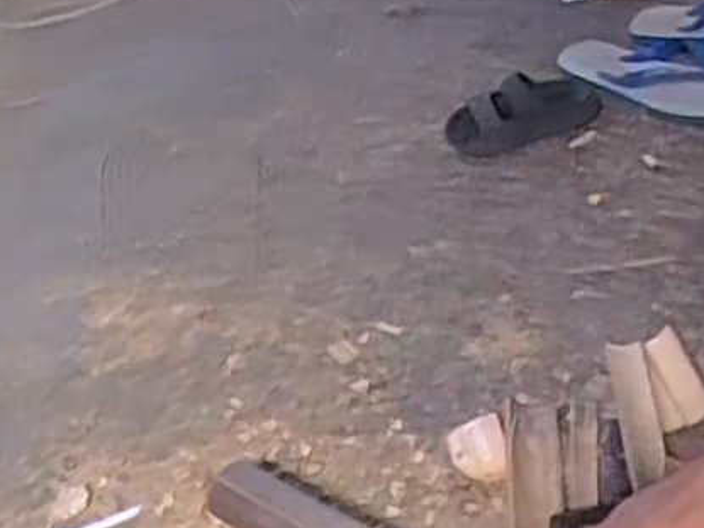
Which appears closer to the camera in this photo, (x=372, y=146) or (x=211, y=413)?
(x=211, y=413)

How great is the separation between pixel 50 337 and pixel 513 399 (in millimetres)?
500

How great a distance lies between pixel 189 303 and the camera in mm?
1150

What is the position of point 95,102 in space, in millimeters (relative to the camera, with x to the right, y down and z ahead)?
(-348, -220, 1482)

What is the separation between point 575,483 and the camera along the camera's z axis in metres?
0.907

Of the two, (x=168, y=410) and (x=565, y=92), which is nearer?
(x=168, y=410)

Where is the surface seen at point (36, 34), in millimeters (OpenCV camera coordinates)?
(-454, -331, 1571)

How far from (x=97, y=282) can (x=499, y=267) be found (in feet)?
1.446

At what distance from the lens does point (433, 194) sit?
1226 millimetres

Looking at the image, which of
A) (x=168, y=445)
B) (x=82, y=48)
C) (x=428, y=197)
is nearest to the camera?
(x=168, y=445)

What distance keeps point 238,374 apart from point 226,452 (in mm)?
94

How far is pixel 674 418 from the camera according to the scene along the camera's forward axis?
0.928m

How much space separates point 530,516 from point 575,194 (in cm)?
40.7

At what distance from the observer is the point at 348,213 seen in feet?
4.002

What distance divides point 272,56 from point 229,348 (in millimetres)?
601

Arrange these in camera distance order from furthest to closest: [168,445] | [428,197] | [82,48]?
1. [82,48]
2. [428,197]
3. [168,445]

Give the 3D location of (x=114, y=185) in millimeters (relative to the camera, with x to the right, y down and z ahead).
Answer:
(-286, -95, 1315)

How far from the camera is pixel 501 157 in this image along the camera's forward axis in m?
1.230

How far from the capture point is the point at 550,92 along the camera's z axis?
4.092ft

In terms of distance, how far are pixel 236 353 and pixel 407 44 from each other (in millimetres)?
577

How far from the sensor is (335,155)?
129.5cm

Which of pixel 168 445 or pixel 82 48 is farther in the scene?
pixel 82 48

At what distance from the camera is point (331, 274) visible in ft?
3.765
